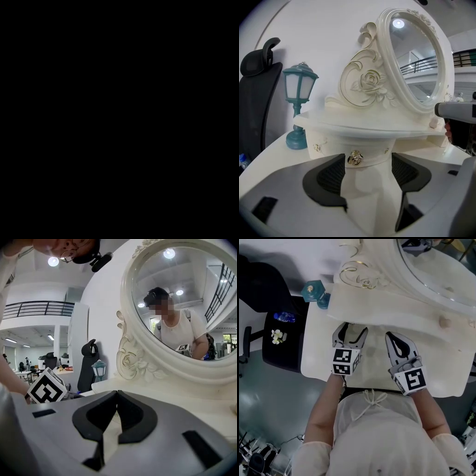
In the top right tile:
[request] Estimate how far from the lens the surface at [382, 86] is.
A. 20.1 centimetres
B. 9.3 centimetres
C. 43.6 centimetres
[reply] A
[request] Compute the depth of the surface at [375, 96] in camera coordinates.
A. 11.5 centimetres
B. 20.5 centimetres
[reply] B
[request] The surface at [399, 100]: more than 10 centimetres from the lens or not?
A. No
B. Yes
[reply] B
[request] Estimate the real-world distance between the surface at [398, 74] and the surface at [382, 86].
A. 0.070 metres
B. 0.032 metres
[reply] A
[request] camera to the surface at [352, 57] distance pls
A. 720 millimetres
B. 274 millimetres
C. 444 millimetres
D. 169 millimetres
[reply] D
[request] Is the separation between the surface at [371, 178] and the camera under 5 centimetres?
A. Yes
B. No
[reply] B
